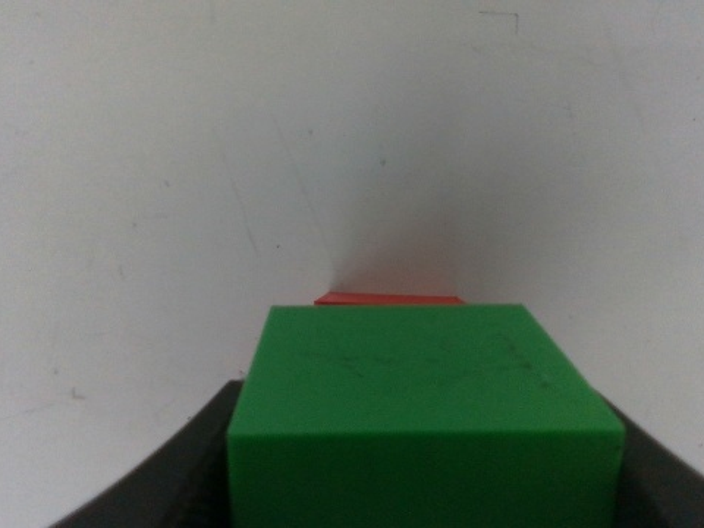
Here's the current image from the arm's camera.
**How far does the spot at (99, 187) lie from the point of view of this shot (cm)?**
The depth is 23.9 cm.

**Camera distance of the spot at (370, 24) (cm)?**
Maybe 24.4 cm.

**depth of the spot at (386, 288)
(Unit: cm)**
24.7 cm, roughly.

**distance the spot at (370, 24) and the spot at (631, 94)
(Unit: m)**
Roughly 0.100 m in a straight line.

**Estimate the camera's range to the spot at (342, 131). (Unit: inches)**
About 9.6 in from the camera.

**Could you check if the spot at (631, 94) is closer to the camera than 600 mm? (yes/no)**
yes

